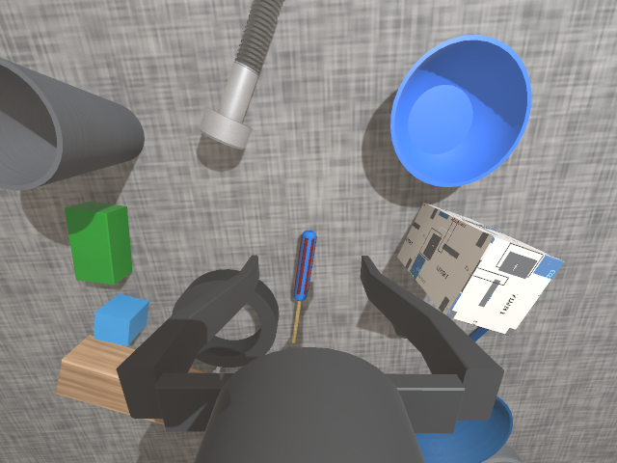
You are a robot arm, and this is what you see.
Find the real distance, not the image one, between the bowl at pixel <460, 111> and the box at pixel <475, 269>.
14.1 centimeters

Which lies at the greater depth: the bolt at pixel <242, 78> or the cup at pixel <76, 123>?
the bolt

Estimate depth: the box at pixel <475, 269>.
16.2 centimeters

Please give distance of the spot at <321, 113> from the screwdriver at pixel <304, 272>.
14.8 centimeters

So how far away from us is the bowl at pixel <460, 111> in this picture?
22.0 centimeters

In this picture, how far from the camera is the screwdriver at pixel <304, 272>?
25.7 centimeters

